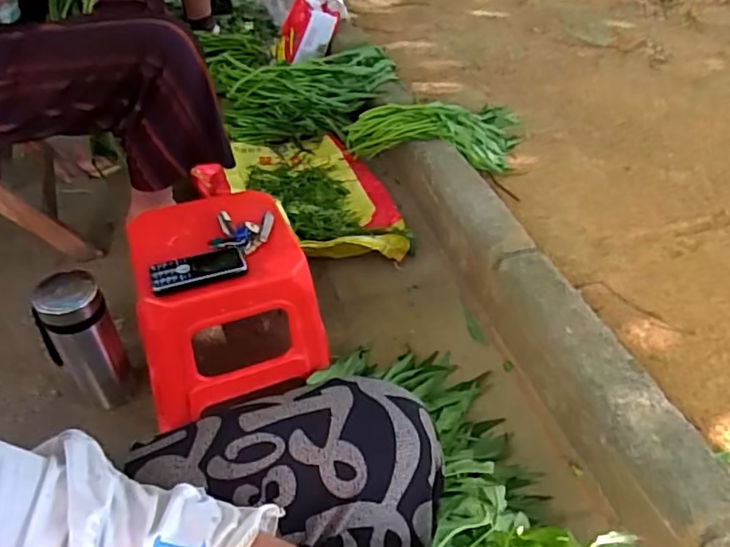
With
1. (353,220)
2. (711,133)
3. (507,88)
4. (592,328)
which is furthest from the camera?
(507,88)

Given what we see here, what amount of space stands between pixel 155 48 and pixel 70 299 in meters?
0.376

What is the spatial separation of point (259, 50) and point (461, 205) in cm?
102.1

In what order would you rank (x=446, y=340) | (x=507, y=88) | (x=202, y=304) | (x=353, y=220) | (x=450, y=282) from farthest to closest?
1. (x=507, y=88)
2. (x=353, y=220)
3. (x=450, y=282)
4. (x=446, y=340)
5. (x=202, y=304)

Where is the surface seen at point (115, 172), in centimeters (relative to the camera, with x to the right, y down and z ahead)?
(-55.4, -22.4, 131.6)

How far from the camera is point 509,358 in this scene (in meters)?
1.017

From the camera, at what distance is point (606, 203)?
1219mm

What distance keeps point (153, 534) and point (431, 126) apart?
3.614ft

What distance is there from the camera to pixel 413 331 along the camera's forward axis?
3.417ft

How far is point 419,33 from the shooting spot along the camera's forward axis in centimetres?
197.3

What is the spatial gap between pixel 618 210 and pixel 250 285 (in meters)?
0.808

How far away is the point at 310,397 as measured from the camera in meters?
0.413

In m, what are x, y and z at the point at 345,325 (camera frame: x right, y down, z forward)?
(-0.035, 0.095, 1.073)

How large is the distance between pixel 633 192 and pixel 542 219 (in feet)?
0.840

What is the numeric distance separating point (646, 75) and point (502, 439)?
1.310m

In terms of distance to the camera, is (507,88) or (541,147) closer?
(541,147)

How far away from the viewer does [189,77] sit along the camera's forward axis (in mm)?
892

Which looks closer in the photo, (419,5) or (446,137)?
(446,137)

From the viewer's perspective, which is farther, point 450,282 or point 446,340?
point 450,282

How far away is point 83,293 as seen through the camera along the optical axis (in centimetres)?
80.3

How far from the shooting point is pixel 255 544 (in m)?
0.319

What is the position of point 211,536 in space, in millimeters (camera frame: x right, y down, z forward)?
(-83, 142, 318)

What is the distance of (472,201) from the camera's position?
1112 mm
